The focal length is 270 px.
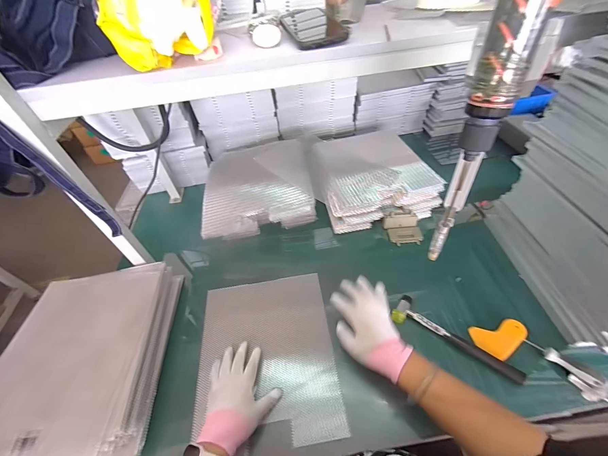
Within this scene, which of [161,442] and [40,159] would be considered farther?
[161,442]

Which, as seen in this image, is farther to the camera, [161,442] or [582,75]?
[161,442]

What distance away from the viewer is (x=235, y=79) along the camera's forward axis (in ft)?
1.415

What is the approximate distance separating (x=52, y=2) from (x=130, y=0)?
179 millimetres

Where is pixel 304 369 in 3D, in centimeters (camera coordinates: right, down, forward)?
(0.0, 28.3, 53.7)

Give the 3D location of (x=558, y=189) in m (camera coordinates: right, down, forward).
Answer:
(0.458, -0.069, 0.480)

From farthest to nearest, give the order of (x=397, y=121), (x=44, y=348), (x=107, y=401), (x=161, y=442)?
(x=397, y=121) > (x=44, y=348) > (x=161, y=442) > (x=107, y=401)

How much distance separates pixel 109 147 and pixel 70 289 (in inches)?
17.08

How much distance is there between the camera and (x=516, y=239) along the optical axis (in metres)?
0.632

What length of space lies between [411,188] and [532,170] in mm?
255

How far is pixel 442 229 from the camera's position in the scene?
298 mm

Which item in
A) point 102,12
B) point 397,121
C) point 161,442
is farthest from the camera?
point 397,121

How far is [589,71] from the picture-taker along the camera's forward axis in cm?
43.1

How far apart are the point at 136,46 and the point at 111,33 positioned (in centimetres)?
4.5

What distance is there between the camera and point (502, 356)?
1.673 feet

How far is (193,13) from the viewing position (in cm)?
35.1

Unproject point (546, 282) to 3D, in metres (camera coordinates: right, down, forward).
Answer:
(0.511, 0.114, 0.563)

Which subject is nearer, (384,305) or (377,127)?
(384,305)

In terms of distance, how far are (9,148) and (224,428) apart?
0.555m

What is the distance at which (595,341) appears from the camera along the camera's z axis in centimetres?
46.9

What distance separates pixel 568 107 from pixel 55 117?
85.2cm

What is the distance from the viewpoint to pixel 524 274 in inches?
24.25

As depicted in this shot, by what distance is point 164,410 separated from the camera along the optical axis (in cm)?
53.9
